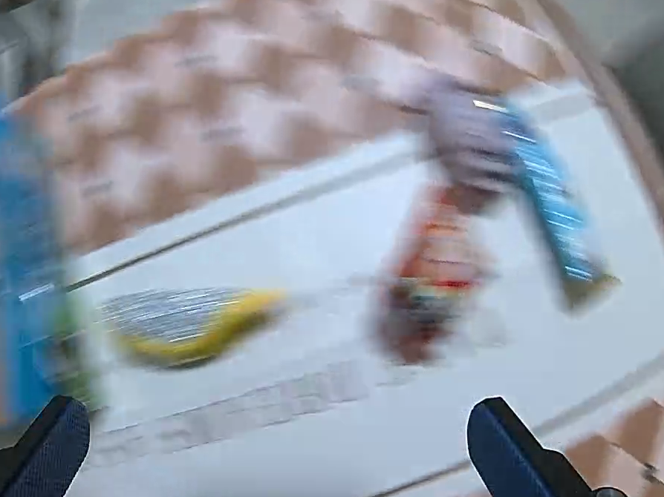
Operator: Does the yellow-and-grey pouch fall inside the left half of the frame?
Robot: yes
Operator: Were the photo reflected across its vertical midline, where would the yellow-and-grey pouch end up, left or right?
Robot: right
